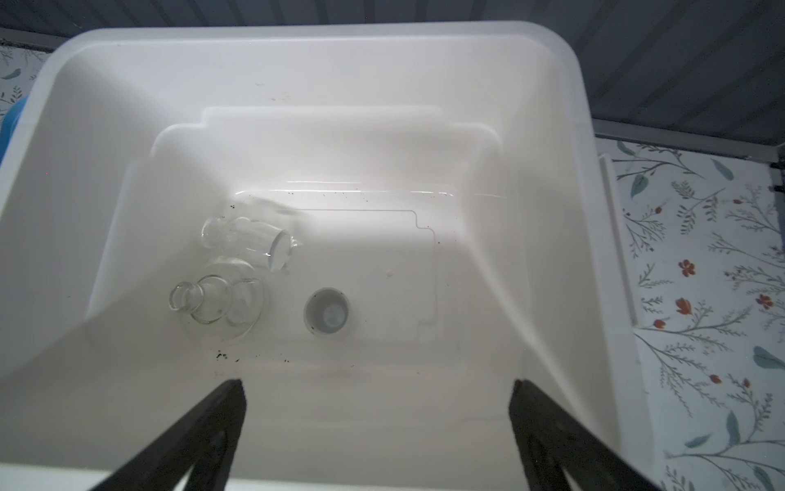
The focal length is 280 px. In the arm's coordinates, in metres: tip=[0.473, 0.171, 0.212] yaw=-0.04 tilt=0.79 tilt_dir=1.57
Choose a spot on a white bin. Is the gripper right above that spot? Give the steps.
White bin: at (407, 140)
Where the gripper would land: (382, 357)
Error right in the image ~ 0.025 m
Error up in the image ~ 0.175 m
Image right, in the arm's axes = (cos(yaw), sin(yaw)) = (cos(-0.04), sin(-0.04)) = (0.999, -0.040)
Image up, in the arm's axes = (-sin(yaw), cos(yaw)) = (0.040, 0.999)
Move = error right * image right + error up * image up = 0.025 * (0.999, -0.040) + 0.175 * (0.040, 0.999) = (0.032, 0.174) m
New position = tip + move = (0.473, 0.171) + (0.032, 0.174) = (0.505, 0.345) m
Distance to move = sqrt(0.032**2 + 0.174**2) = 0.177 m
Lined up (within 0.02 m)? 0.177 >= 0.02, so no
